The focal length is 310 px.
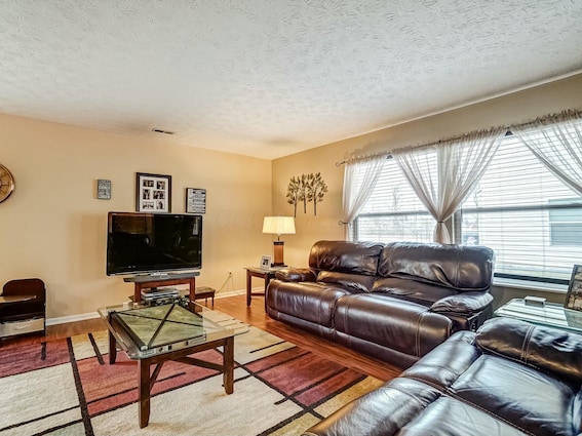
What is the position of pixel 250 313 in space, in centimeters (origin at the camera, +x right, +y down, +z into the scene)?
(-52, 123, 405)

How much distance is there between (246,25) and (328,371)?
2.50 m

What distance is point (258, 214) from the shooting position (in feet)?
18.0

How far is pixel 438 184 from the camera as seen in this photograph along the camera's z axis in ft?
11.2

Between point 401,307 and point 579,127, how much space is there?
2026 mm

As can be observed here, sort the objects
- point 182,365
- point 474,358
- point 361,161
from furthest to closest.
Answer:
1. point 361,161
2. point 182,365
3. point 474,358

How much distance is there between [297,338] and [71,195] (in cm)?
312

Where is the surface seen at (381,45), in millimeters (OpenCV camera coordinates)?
(615, -1181, 2177)

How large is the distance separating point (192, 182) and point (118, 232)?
4.52 ft

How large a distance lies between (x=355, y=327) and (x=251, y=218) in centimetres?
309

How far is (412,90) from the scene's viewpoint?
2.93m

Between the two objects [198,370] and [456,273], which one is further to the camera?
[456,273]

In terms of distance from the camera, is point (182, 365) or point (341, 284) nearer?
point (182, 365)

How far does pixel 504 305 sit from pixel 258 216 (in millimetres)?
3712

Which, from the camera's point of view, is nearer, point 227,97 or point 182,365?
point 182,365

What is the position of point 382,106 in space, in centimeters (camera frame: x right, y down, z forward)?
(94, -115, 328)

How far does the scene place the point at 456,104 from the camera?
3.27 m

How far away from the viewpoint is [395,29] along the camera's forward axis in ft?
6.58

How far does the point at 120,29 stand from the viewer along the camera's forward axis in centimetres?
191

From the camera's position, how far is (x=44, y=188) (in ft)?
11.5

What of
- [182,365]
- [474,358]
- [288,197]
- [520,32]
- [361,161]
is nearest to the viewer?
[474,358]

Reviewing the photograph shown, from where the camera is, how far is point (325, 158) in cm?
472

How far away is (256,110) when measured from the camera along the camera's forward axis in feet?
10.9
